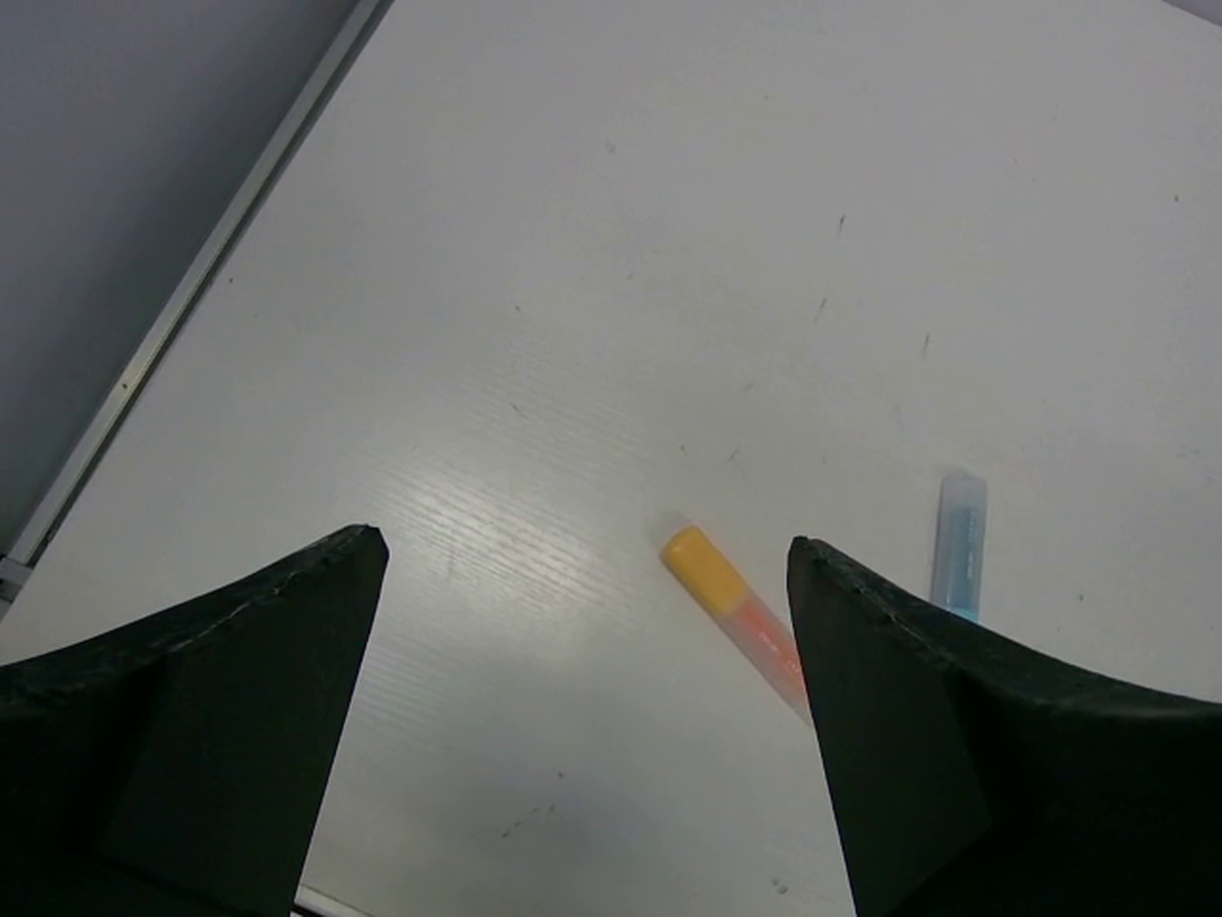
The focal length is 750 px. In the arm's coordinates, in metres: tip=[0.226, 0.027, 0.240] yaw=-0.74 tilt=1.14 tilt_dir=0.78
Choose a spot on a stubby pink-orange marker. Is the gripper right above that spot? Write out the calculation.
Stubby pink-orange marker: at (694, 558)
Going straight down, the gripper lands at: (543, 613)
Gap right in the picture ~ 0.072 m
Gap up in the picture ~ 0.026 m
Picture right, in the arm's axes = (cos(yaw), sin(yaw)) = (cos(-0.74), sin(-0.74)) = (0.738, -0.674)
Picture up, in the arm's axes = (-sin(yaw), cos(yaw)) = (0.674, 0.738)
Move = gap right * picture right + gap up * picture up = 0.072 * (0.738, -0.674) + 0.026 * (0.674, 0.738) = (0.071, -0.029) m
New position = tip + move = (0.226, 0.027) + (0.071, -0.029) = (0.297, -0.002) m
Distance to move = sqrt(0.071**2 + (-0.029)**2) = 0.077 m
Lined up (within 0.02 m)? 0.077 >= 0.02, so no
